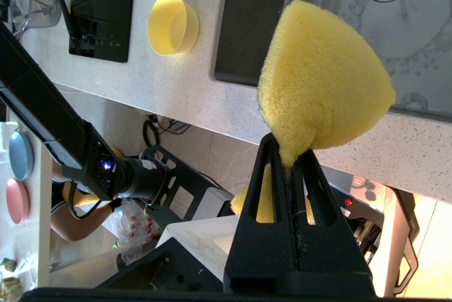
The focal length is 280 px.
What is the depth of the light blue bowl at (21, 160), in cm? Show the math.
True size ~ 19.0 cm
Endpoints: (18, 131), (23, 179)
Apparent size = sqrt((23 - 18)**2 + (179 - 131)**2) = 48 px
Distance = focal length * true size / apparent size = 280 * 19.0 / 48 = 110.8 cm
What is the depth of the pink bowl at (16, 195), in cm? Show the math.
True size ~ 18.5 cm
Endpoints: (15, 179), (19, 223)
Apparent size = sqrt((19 - 15)**2 + (223 - 179)**2) = 44 px
Distance = focal length * true size / apparent size = 280 * 18.5 / 44 = 117.7 cm
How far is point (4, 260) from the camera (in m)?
1.288
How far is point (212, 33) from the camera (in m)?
0.547
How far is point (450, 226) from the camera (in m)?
1.067
